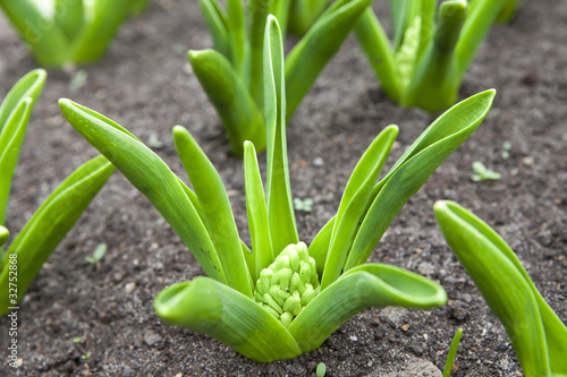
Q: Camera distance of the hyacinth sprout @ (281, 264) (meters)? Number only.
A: 0.356
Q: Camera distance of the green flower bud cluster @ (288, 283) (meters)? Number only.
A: 0.356
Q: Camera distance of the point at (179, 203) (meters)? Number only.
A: 0.342
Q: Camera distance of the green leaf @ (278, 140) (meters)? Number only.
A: 0.362
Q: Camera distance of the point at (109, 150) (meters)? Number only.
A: 0.336
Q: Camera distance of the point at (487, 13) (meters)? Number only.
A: 0.473
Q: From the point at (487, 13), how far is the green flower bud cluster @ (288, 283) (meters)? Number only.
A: 0.216
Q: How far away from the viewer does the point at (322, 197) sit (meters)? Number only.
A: 0.472
